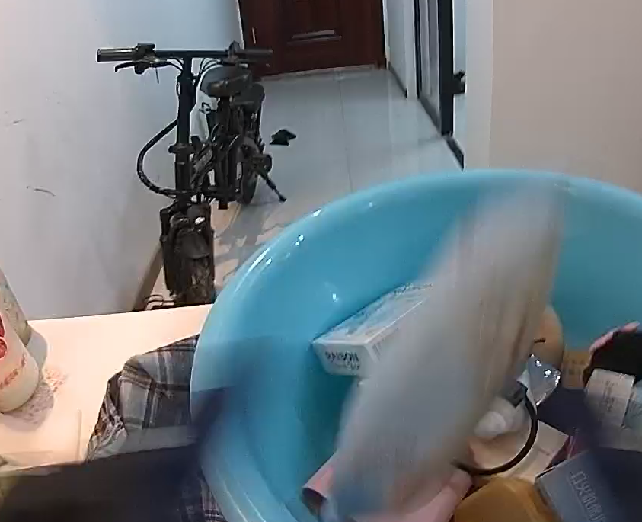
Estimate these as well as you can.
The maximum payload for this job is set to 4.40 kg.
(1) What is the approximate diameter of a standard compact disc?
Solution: A standard compact disc is approximately 12 centimetres in diameter.
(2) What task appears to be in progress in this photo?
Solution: An item appears to be being moved into or out of a container of assorted objects.
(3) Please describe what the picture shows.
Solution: The picture shows a light blue basin holding assorted items, with a blurred pale object in front of it and a dark bicycle-like vehicle standing in a tiled hallway behind.
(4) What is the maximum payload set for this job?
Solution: 4.40 kg
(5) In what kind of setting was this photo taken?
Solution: Indoors, beside a tiled hallway
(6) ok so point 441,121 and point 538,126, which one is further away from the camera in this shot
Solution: point 441,121
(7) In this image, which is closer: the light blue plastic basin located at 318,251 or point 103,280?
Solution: the light blue plastic basin located at 318,251
